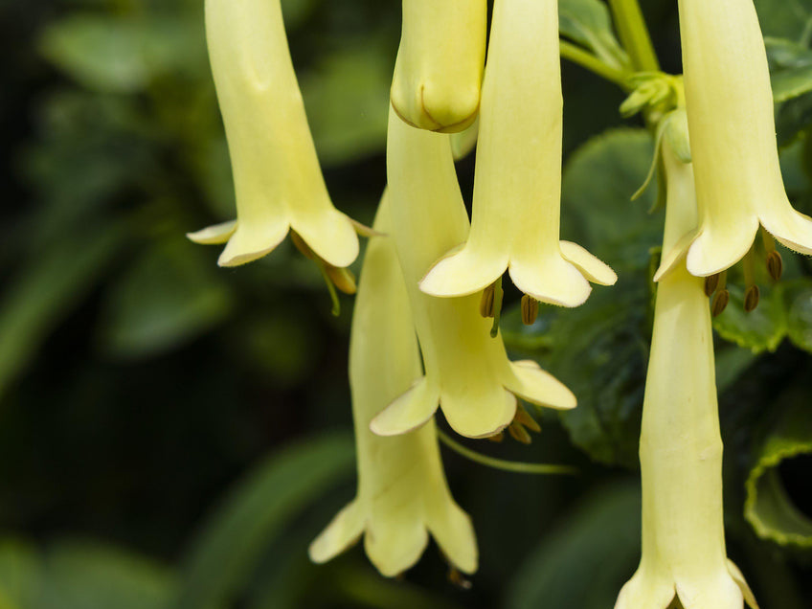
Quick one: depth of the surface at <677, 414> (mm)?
127 millimeters
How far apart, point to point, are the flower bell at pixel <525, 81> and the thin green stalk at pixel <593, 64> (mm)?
21 millimeters
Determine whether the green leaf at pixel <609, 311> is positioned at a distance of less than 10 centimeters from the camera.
no
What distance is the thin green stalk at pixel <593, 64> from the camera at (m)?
0.140 meters
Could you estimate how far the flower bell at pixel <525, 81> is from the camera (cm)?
12.1 centimeters
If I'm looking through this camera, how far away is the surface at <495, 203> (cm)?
12.3 centimeters
